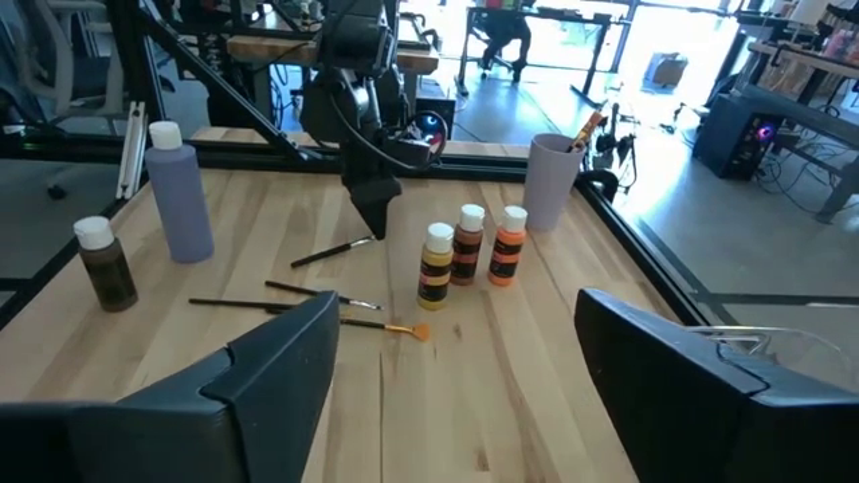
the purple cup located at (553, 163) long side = 145 mm
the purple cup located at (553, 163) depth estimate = 606 mm
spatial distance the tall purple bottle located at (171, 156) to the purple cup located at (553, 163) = 471 mm
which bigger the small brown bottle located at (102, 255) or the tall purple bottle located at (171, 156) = The tall purple bottle
